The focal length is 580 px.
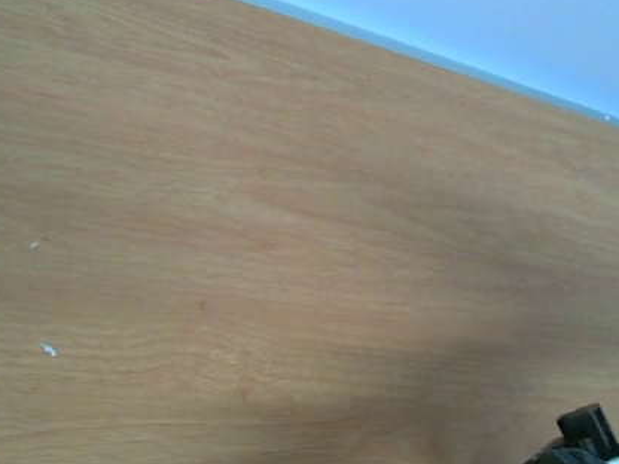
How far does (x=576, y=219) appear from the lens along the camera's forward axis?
0.585m

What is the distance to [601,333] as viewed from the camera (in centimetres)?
52.2

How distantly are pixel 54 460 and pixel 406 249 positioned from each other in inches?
11.30

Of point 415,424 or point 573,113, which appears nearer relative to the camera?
point 415,424

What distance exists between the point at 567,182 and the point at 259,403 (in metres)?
0.424

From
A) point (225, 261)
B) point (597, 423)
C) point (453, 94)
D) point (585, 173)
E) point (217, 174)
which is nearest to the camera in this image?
point (597, 423)

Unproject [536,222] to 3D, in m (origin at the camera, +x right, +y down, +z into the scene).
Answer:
(0.206, -0.008, 0.550)

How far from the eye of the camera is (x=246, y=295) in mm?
361

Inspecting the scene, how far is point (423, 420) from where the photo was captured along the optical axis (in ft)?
1.259

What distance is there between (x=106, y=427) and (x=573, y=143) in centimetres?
56.3

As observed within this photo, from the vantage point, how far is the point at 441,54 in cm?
62.6

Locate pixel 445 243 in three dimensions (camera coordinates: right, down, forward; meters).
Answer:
(0.108, 0.010, 0.475)

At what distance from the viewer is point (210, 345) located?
333 mm

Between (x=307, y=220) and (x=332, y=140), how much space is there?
3.34 inches

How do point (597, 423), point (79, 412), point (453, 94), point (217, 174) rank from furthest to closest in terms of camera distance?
point (453, 94) → point (217, 174) → point (597, 423) → point (79, 412)

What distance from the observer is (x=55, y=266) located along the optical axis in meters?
0.309

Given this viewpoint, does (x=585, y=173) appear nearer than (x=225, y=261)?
No

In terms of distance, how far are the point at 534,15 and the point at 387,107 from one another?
19.6 centimetres

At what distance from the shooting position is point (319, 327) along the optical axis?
1.236 ft

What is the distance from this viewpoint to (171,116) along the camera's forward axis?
0.398 m

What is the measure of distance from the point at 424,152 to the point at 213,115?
0.195 metres

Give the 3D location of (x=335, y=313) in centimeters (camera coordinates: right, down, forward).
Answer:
(1.7, 5.4, 38.9)

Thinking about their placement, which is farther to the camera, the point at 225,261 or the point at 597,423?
the point at 225,261
